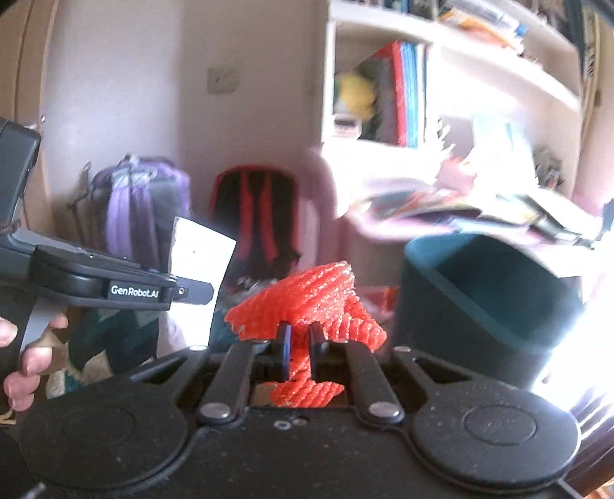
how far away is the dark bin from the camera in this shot 397 millimetres
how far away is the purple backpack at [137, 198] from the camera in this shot 647 millimetres
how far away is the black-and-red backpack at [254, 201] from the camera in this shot 829 millimetres
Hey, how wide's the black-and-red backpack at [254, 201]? 268 millimetres
